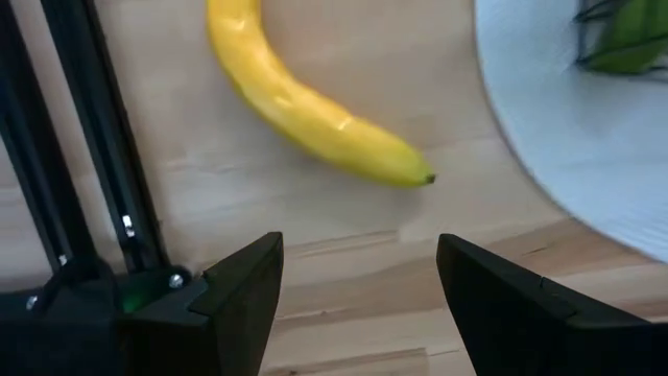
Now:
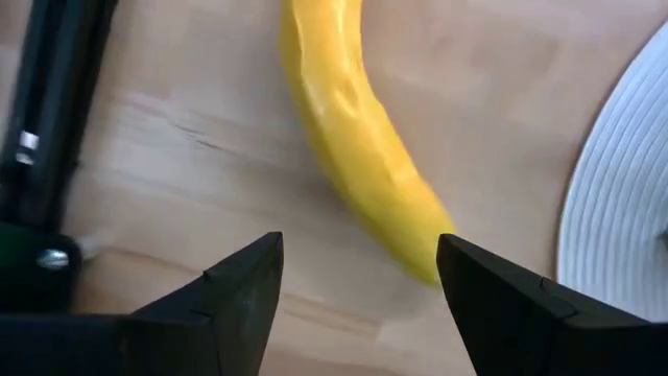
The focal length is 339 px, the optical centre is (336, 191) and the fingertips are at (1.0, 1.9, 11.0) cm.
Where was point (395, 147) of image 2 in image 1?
[330, 109]
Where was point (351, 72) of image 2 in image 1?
[278, 79]
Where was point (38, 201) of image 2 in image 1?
[149, 253]
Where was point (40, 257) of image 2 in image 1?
[170, 283]
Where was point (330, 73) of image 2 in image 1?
[265, 88]
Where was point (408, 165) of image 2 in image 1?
[345, 115]
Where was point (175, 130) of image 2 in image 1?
[202, 171]
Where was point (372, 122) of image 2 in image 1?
[306, 103]
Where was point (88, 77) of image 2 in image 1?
[136, 167]
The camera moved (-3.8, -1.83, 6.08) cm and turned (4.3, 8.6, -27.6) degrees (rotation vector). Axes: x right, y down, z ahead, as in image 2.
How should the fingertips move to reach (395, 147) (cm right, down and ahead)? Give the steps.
Match in image 1: (330, 109)
Lens distortion: small
Corrected for the turn = (330, 109) rotated by (-4.3, -8.6, 27.6) degrees = (314, 129)
Parallax in x = 314 − 395 = -81 px
Pixels from centre = 314 − 336 = -22 px
Depth = (focal length × move right − pixels from centre × move ahead) ÷ parallax = (339 × (-3.8) − (-22) × 6.08) ÷ (-81) = (-1288.2 − (-133.76)) ÷ (-81) = -1154.44 ÷ (-81) = 14.3 cm
Right of the camera = (x − centre x) × depth ÷ focal length = (395 − 336) × 14.3 ÷ 339 = 2.5 cm
Down from the camera = (y − centre y) × depth ÷ focal length = (147 − 191) × 14.3 ÷ 339 = -1.9 cm
From the fingertips = (right, down, depth) − fingertips = (2.5, -1.9, 14.3) − (1.0, 1.9, 11.0) = (1.5, -3.8, 3.3) cm
Between the fingers? no
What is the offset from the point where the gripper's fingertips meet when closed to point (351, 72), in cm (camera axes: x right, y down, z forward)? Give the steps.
Match in image 1: (278, 79)
Lens distortion: small
Corrected for the turn = (278, 79) rotated by (-4.3, -8.6, 27.6) degrees = (282, 77)
Parallax in x = 282 − 351 = -69 px
Pixels from centre = 282 − 336 = -54 px
Depth = (focal length × move right − pixels from centre × move ahead) ÷ parallax = (339 × (-3.8) − (-54) × 6.08) ÷ (-69) = (-1288.2 − (-328.32)) ÷ (-69) = -959.88 ÷ (-69) = 13.9 cm
Right of the camera = (x − centre x) × depth ÷ focal length = (351 − 336) × 13.9 ÷ 339 = 0.6 cm
Down from the camera = (y − centre y) × depth ÷ focal length = (72 − 191) × 13.9 ÷ 339 = -4.9 cm
From the fingertips = (right, down, depth) − fingertips = (0.6, -4.9, 13.9) − (1.0, 1.9, 11.0) = (-0.4, -6.8, 2.9) cm
Between the fingers? no
